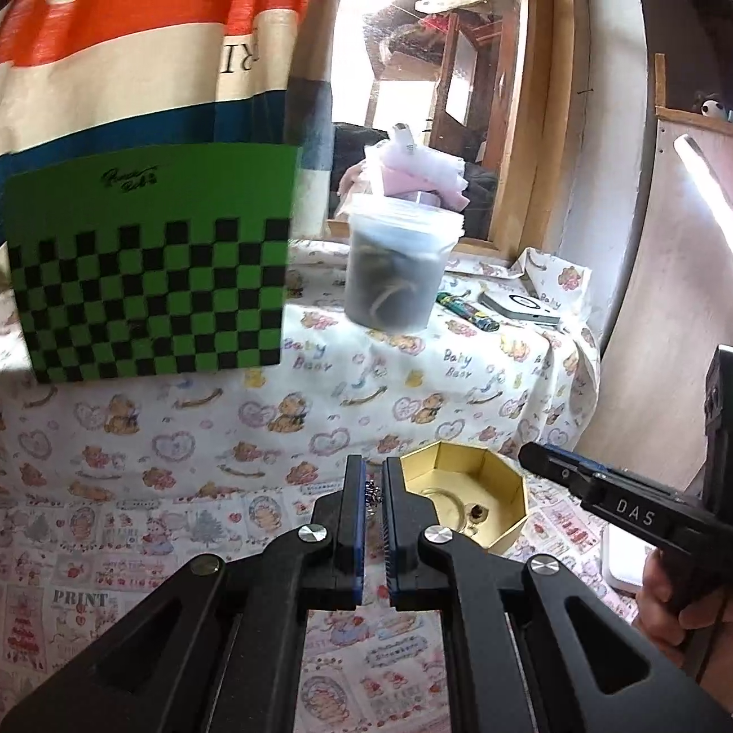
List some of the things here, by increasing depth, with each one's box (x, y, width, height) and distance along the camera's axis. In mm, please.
1. green checkered board: [6, 145, 289, 238]; 155 mm
2. translucent plastic bucket: [345, 195, 118, 138]; 244 mm
3. white rectangular device: [601, 524, 54, 70]; 254 mm
4. yellow octagonal box: [400, 441, 127, 113]; 321 mm
5. white rectangular device: [480, 291, 81, 35]; 367 mm

